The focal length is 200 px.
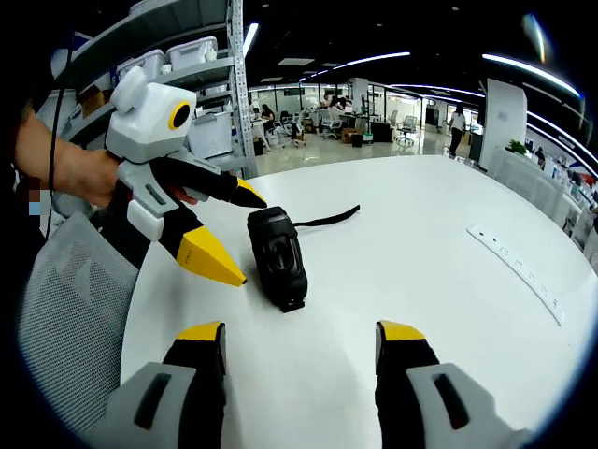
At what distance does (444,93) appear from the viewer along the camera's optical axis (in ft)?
13.25

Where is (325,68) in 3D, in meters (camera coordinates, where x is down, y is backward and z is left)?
(-4.963, -4.511, -0.694)

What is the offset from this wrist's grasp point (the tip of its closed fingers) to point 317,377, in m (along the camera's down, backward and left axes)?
(0.064, -0.011, -0.008)

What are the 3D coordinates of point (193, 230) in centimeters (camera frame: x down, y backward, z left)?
(0.0, -11.2, 6.9)

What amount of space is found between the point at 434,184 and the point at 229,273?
0.56 m

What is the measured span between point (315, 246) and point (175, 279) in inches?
8.41

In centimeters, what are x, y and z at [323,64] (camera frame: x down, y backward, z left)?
(-477.9, -413.7, -59.6)

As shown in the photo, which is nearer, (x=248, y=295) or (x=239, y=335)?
(x=239, y=335)

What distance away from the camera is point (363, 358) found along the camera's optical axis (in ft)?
0.48

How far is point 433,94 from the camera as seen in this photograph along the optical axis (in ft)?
14.36

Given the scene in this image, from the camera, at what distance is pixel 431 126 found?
4.66 m

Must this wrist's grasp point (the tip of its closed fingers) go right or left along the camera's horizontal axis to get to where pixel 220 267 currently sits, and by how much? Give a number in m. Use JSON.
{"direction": "left", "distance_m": 0.055}

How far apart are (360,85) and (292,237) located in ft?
21.48

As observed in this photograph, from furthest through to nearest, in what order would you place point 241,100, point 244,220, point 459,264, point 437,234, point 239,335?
point 241,100 → point 244,220 → point 437,234 → point 459,264 → point 239,335

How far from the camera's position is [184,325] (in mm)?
179

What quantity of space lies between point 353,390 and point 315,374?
3.7 centimetres

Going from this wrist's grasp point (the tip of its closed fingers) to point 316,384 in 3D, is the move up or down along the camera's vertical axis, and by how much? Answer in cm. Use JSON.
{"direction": "down", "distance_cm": 6.9}

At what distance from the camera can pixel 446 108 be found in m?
4.16

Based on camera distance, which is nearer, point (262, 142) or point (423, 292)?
point (423, 292)

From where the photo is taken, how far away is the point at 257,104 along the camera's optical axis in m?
4.99

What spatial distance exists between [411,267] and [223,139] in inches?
44.85

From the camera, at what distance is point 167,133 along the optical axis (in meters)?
0.12

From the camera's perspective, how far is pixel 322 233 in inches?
12.04

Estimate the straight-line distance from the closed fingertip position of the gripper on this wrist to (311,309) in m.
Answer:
0.08

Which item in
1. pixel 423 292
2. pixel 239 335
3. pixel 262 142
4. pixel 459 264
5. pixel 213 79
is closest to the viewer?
pixel 239 335

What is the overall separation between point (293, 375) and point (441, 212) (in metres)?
0.39

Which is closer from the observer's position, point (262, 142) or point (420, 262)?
point (420, 262)
